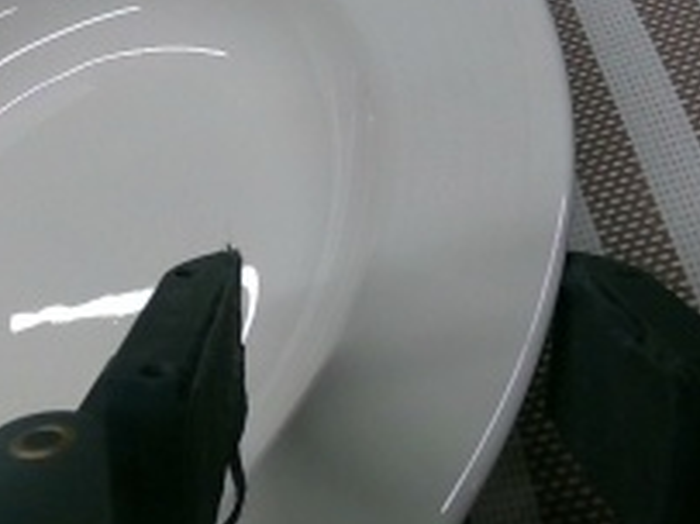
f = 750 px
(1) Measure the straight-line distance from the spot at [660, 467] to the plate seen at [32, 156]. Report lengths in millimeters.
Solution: Somewhere around 162 mm.
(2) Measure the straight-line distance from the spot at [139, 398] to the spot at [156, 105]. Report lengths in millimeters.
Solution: Somewhere around 120 mm.
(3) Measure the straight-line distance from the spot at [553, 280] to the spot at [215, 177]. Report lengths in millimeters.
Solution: Somewhere around 94 mm.
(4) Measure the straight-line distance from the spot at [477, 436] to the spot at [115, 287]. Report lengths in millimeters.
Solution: Somewhere around 100 mm.
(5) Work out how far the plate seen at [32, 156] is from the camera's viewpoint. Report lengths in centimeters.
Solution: It's about 18.4 cm away.
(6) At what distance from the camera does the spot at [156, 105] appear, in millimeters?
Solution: 177 mm from the camera.
